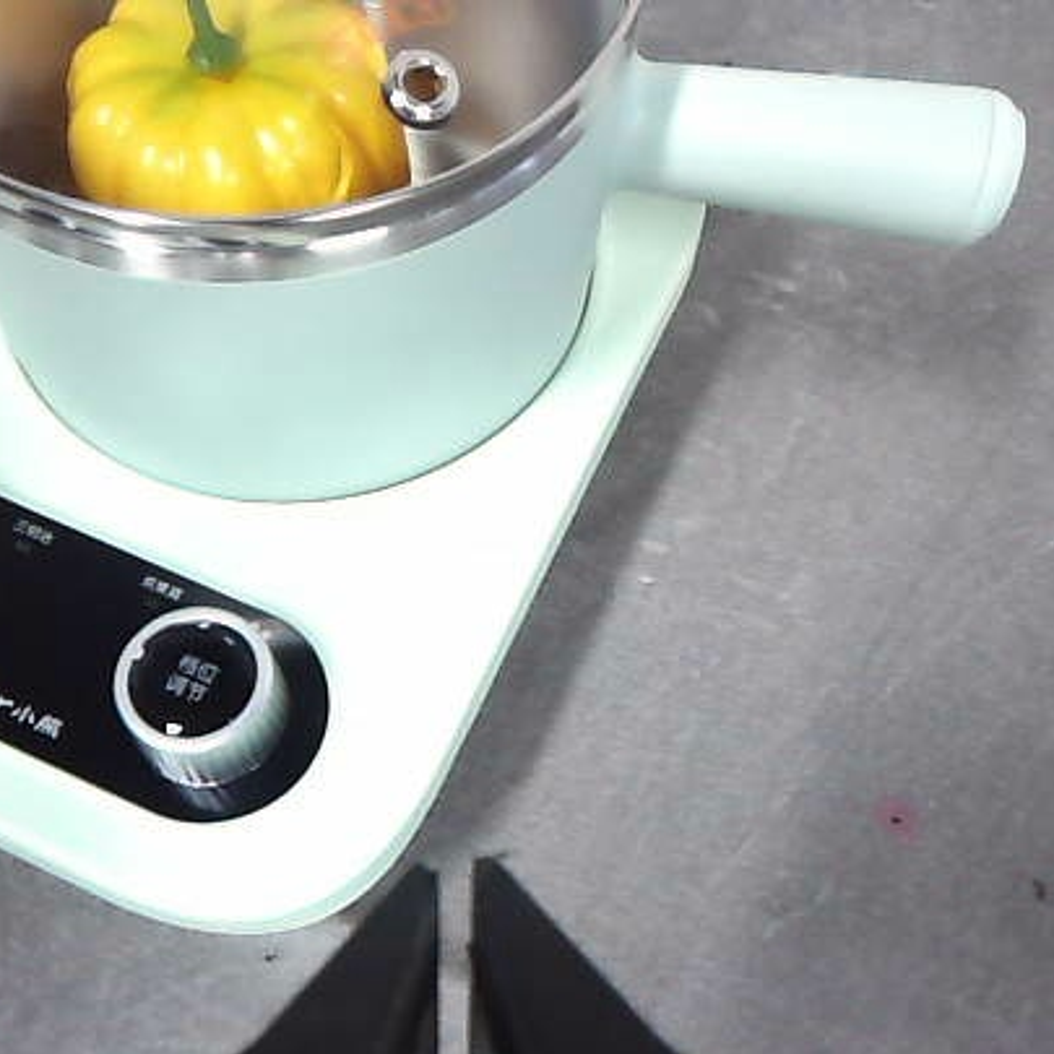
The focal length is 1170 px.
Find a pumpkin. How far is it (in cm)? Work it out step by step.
Location: (235, 100)
Edge pixels: (68, 109), (386, 109)
Size in the image = 386 - 68 = 318 px
Physical size ≈ 7.3 cm
Distance from the camera = focal length × physical size / size in the image = 1170 × 7.3 / 318 = 26.9 cm
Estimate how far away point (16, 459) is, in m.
0.284
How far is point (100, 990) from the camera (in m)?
0.285
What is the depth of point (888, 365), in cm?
36.3
